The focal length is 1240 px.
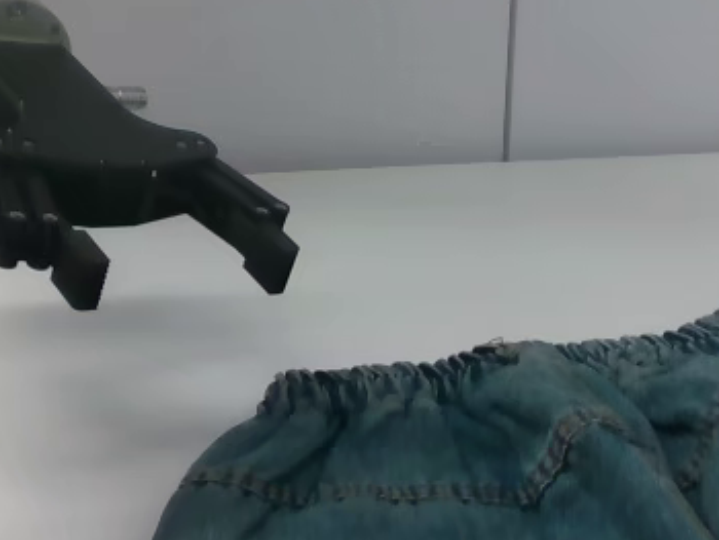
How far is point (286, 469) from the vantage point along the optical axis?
0.469 metres

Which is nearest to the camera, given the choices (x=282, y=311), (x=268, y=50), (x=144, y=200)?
(x=144, y=200)

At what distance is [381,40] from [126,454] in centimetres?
44.4

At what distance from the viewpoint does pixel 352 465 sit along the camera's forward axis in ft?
1.564

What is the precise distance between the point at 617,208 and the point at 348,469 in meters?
0.384

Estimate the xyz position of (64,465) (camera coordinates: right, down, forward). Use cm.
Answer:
(-11.4, 7.5, 48.0)

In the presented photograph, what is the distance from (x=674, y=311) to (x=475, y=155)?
300 millimetres

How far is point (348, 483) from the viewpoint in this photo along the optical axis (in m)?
0.464

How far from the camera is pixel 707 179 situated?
33.96 inches

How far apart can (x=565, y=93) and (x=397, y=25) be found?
135 millimetres

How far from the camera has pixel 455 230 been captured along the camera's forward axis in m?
0.751

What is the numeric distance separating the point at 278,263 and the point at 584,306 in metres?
0.235

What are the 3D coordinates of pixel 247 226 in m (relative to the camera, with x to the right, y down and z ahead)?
(-0.040, -0.016, 0.448)

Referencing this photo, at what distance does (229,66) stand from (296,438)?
417mm

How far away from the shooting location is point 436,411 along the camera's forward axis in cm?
51.2

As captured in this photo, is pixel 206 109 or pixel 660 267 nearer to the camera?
pixel 660 267

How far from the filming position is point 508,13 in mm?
859

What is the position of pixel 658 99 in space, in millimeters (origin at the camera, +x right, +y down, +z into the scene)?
(217, -124, 908)

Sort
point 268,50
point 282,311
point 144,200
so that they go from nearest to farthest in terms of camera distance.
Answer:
point 144,200 < point 282,311 < point 268,50

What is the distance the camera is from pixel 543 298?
0.644 metres

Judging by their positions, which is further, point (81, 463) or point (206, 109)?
point (206, 109)

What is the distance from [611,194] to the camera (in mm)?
829

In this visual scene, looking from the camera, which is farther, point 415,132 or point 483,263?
point 415,132
